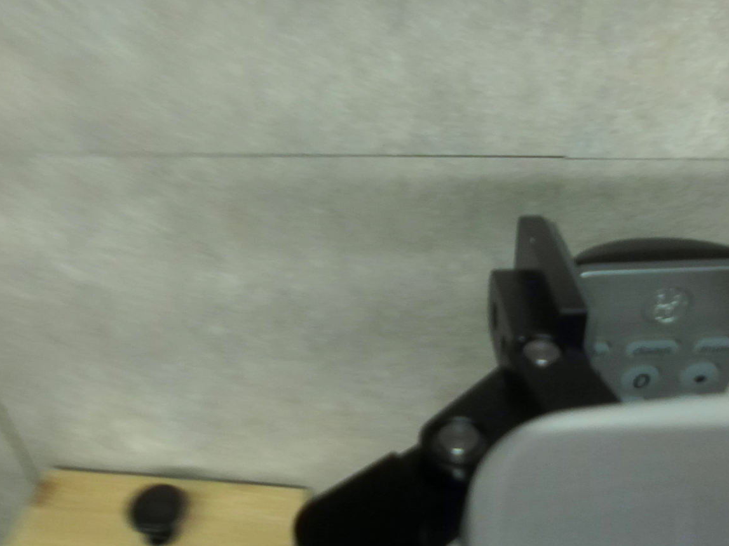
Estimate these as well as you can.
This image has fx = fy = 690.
* **distance camera to the remote at pixel x=679, y=317:** 0.157 meters
* **the surface at x=497, y=487 depth estimate:** 0.075 meters
* **the surface at x=483, y=478 camera range:** 0.078 meters
* **closer to camera (the surface at x=717, y=204 vs the surface at x=544, y=243):** The surface at x=544, y=243
* **depth to the surface at x=696, y=348:** 0.162 meters
* **camera range to the surface at x=542, y=84:** 0.266 meters
* **Euclidean the surface at x=542, y=84–the remote at pixel x=679, y=317:** 0.139 meters
